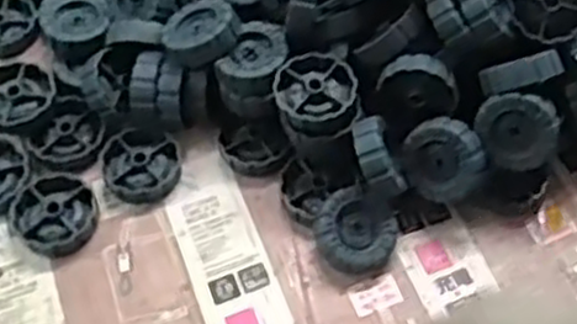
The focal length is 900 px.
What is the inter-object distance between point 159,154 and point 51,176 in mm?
53

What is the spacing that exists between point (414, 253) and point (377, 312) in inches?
1.45

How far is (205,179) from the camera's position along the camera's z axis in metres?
0.464

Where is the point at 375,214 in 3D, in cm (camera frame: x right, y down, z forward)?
(4.2, 2.5, 43.4)

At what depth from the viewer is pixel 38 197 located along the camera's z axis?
1.473 ft

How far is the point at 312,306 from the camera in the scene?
0.424 metres

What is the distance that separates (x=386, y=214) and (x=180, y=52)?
0.130 metres

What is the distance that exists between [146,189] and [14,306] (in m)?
0.079

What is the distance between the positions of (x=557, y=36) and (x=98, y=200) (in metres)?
0.238

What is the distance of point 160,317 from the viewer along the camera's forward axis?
0.423 metres

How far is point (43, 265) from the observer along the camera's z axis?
439 millimetres

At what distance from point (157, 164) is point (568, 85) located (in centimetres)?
20.9

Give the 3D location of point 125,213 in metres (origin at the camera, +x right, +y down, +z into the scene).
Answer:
(-0.080, 0.025, 0.453)

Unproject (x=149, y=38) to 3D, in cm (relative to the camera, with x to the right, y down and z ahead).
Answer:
(-7.0, -6.3, 45.9)

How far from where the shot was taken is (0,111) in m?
0.465

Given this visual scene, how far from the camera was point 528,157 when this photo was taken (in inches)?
16.35

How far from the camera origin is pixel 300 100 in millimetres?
434

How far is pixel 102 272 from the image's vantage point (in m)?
0.436
